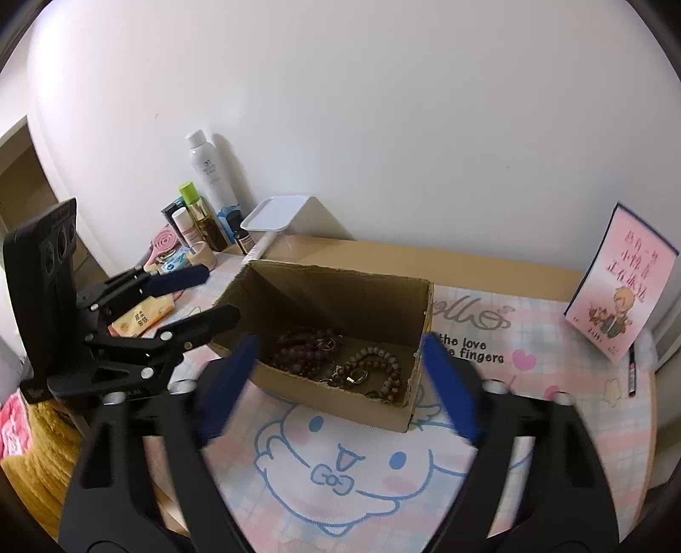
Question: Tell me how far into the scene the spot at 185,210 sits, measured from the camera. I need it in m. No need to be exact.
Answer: 0.44

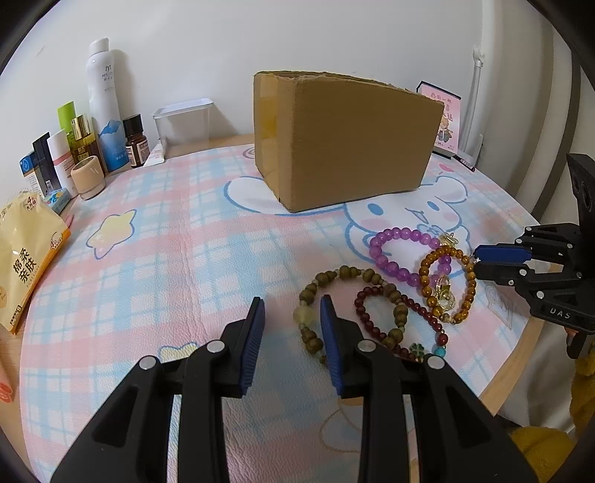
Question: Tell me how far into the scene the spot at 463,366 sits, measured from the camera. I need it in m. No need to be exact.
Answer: 0.10

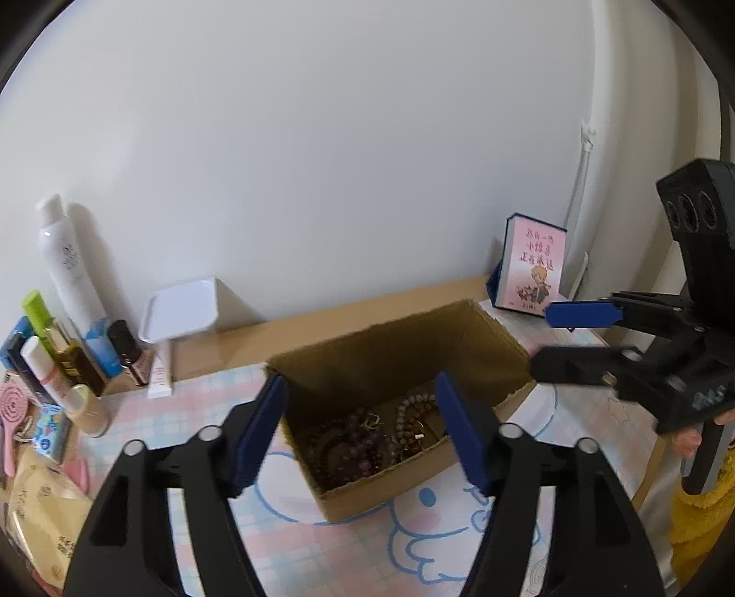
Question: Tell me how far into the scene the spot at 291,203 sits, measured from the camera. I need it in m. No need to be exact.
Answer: 0.31

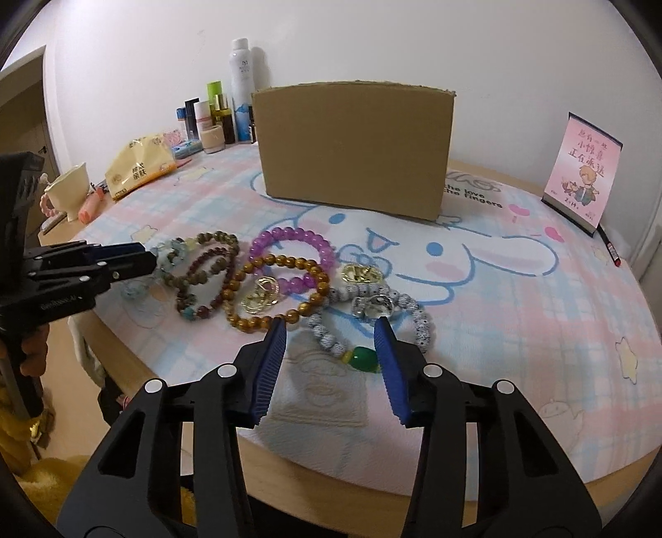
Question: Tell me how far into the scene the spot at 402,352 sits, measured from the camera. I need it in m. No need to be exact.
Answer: 0.09

